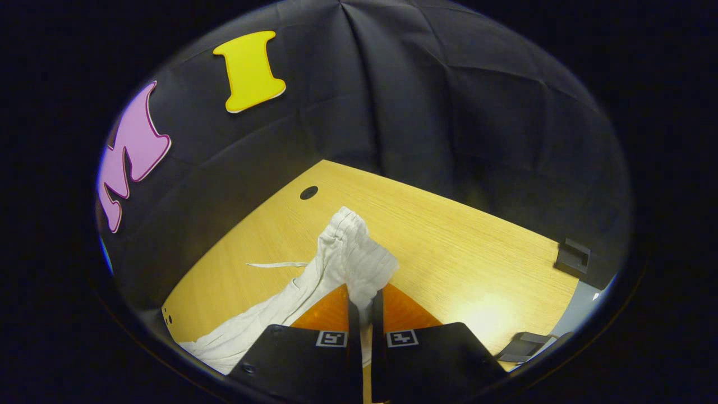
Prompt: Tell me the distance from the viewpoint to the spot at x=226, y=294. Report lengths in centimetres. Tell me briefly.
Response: The spot at x=226, y=294 sits about 25.5 cm away.

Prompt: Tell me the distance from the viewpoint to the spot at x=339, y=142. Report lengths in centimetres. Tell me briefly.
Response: The spot at x=339, y=142 sits about 54.2 cm away.

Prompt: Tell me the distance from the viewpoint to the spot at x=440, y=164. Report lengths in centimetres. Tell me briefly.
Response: The spot at x=440, y=164 sits about 52.5 cm away.

